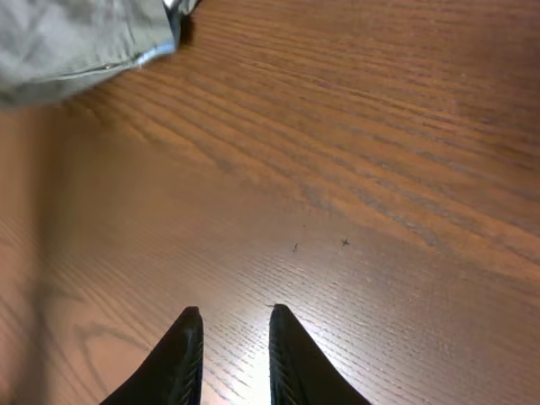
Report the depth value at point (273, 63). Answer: The depth is 12.3 inches.
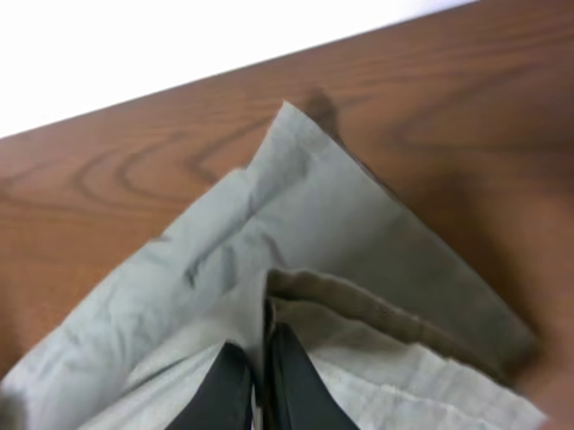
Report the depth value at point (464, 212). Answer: The depth is 10.7 inches.
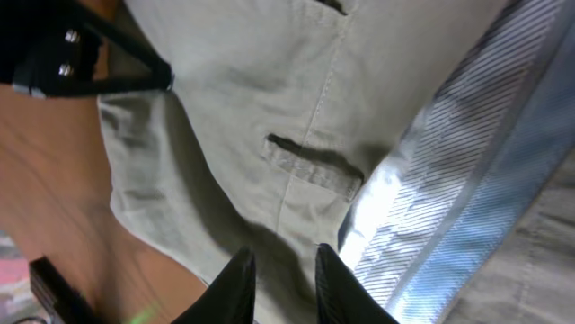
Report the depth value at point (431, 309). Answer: The depth is 6.0 inches.
